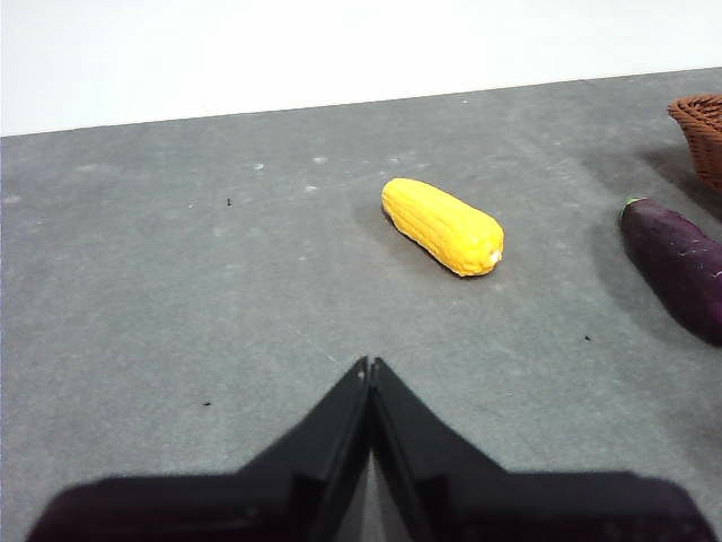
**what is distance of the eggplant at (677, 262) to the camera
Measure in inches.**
Its depth is about 12.5 in.

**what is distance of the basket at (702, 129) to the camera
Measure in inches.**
Its depth is about 16.7 in.

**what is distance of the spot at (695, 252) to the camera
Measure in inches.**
Its depth is about 12.2 in.

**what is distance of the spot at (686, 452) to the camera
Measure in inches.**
Its depth is about 9.3 in.

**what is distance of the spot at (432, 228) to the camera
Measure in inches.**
Its depth is about 14.3 in.

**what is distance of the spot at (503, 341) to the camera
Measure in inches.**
Its depth is about 12.0 in.

